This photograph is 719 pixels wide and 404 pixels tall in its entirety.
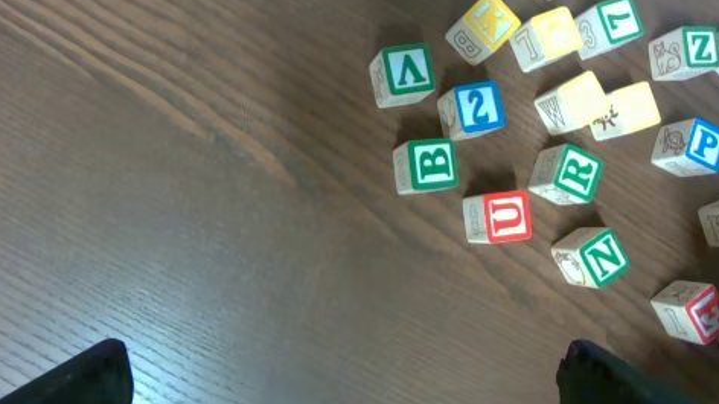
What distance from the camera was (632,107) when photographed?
0.333 metres

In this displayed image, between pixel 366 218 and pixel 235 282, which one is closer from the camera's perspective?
pixel 235 282

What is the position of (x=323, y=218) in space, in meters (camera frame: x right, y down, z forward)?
(-0.023, 0.011, 0.313)

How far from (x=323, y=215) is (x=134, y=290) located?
0.395 ft

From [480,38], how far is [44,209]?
0.920 feet

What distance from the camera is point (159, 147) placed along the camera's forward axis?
29.3cm

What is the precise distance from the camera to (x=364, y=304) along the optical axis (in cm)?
31.5

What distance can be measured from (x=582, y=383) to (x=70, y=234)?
0.282 meters

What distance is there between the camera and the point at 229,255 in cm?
29.8

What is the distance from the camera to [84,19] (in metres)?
0.288

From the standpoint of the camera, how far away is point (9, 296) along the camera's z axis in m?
0.270

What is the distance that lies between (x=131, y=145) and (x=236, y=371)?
0.488ft

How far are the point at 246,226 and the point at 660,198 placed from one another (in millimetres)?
299

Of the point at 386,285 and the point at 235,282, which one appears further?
the point at 386,285

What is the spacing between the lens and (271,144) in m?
0.308

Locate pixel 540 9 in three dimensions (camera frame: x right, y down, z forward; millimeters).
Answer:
(129, -138, 357)

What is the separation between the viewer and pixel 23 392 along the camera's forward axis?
0.071 m

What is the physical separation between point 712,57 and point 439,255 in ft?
0.784

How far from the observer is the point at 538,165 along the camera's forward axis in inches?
13.48

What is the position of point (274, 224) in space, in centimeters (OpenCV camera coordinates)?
(-5.3, 1.4, 30.6)
